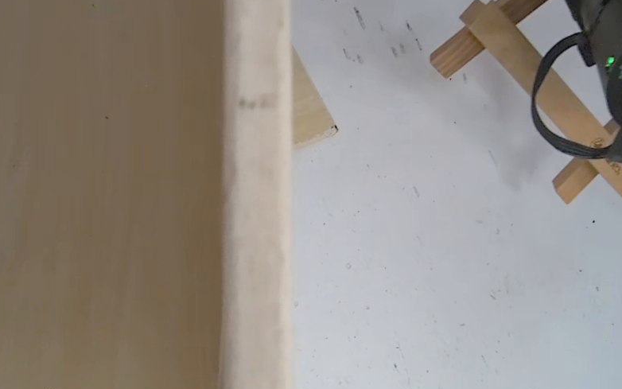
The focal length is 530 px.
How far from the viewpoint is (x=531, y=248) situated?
571 millimetres

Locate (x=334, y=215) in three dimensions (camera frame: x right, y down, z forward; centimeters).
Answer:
(1.6, 1.8, 46.7)

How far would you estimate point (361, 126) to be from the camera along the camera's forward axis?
520 millimetres

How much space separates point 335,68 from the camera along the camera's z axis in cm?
53.1

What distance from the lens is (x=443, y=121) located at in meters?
0.577

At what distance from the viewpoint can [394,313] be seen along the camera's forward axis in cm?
45.9

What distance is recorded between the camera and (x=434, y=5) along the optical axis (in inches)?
25.01

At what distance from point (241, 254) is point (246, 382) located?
0.052 feet

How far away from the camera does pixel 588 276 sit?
59.7cm

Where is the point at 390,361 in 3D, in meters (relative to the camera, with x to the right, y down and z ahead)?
(0.058, 0.125, 0.439)

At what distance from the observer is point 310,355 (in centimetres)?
40.7

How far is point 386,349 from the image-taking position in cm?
44.2

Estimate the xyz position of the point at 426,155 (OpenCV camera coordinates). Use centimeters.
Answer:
(10.4, -3.3, 54.8)
